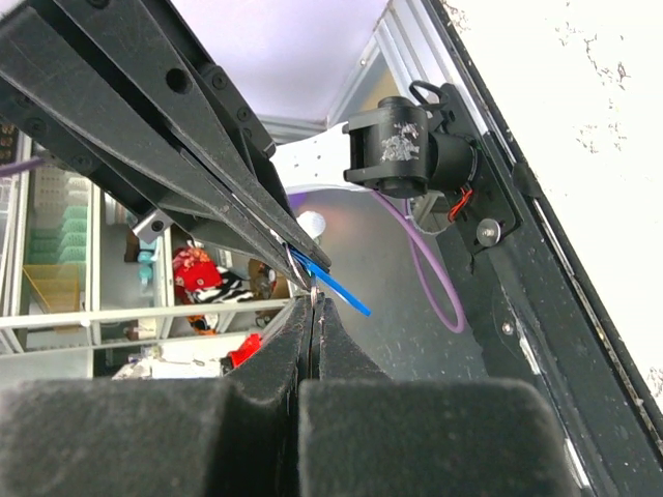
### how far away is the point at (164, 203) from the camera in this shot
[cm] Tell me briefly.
The point at (164, 203) is at a depth of 17.3 cm.

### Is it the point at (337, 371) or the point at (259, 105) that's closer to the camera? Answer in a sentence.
Between the point at (259, 105) and the point at (337, 371), the nearer to the camera turns out to be the point at (337, 371).

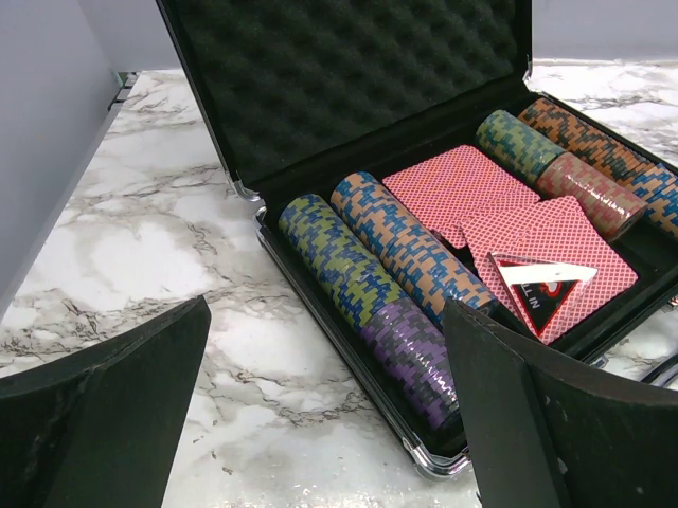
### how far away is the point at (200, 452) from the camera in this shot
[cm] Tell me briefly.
The point at (200, 452) is at a depth of 23.4 cm.

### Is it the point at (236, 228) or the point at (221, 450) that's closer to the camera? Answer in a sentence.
Between the point at (221, 450) and the point at (236, 228), the nearer to the camera turns out to be the point at (221, 450).

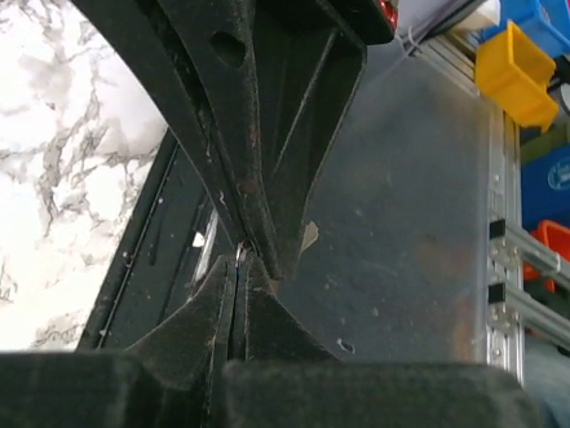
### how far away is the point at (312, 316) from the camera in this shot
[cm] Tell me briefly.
The point at (312, 316) is at a depth of 56.4 cm.

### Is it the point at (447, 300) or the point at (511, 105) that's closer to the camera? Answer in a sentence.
Between the point at (511, 105) and the point at (447, 300), the nearer to the camera turns out to be the point at (447, 300).

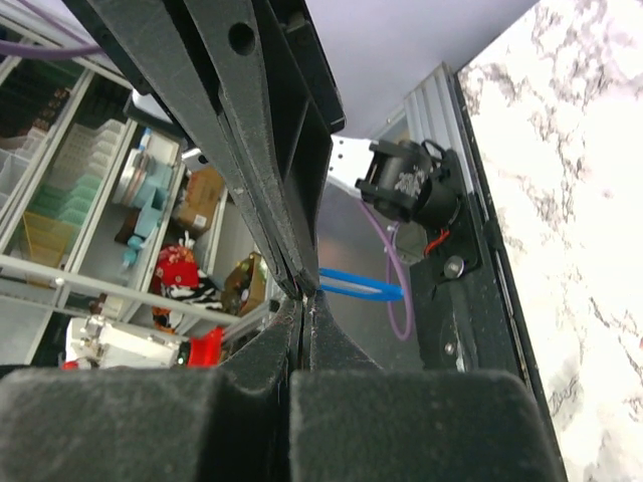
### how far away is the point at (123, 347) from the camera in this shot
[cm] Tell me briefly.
The point at (123, 347) is at a depth of 93.0 cm.

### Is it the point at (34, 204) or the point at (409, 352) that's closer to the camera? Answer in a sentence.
Between the point at (409, 352) and the point at (34, 204), the nearer to the camera turns out to be the point at (409, 352).

